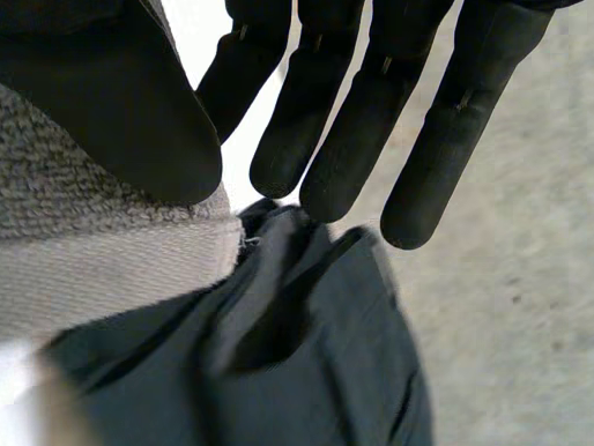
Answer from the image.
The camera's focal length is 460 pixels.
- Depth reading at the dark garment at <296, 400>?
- 0.139 metres
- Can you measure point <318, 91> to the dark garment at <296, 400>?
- 0.094 metres
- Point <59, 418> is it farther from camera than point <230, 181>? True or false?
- False
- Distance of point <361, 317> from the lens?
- 0.243 metres
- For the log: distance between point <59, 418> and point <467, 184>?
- 0.480 metres
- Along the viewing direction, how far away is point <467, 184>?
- 0.536 metres
